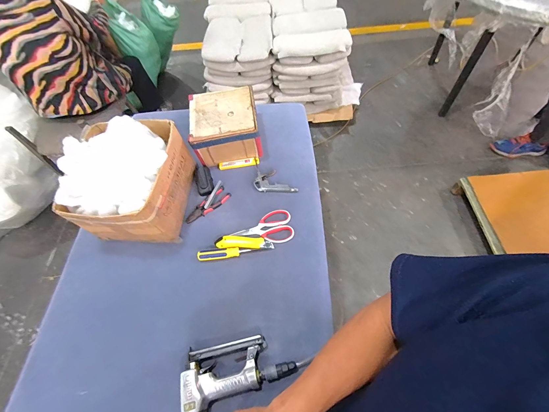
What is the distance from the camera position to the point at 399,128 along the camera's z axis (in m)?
1.889

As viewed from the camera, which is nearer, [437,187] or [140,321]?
[140,321]

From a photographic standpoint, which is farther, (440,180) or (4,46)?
(440,180)

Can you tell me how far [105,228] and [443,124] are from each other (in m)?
2.049

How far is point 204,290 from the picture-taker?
685mm

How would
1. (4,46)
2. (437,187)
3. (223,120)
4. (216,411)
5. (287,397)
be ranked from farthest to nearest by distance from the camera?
(437,187) > (4,46) > (223,120) > (216,411) > (287,397)

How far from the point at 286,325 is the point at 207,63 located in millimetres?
1538

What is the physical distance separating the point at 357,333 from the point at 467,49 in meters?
1.870

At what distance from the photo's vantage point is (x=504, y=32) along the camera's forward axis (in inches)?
78.58

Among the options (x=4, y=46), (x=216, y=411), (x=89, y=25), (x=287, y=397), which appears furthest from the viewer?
(x=89, y=25)

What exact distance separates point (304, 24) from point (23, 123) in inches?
71.53

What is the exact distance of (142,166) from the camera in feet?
2.168

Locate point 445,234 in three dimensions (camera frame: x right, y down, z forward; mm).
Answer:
(947, 156, 1432)

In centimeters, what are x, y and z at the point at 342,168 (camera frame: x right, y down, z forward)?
(45.7, -25.2, 172.9)

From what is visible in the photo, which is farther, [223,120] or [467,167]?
[467,167]

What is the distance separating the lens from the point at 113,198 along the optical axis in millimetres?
645

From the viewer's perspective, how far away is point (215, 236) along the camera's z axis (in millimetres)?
753

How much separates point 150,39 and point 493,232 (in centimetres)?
238.3

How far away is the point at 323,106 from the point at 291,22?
1.804ft

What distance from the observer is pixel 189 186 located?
83.3cm

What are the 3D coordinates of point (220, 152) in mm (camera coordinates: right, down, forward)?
(-178, -175, 843)

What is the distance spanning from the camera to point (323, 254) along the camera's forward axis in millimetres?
725

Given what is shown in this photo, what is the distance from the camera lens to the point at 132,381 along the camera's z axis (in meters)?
0.602
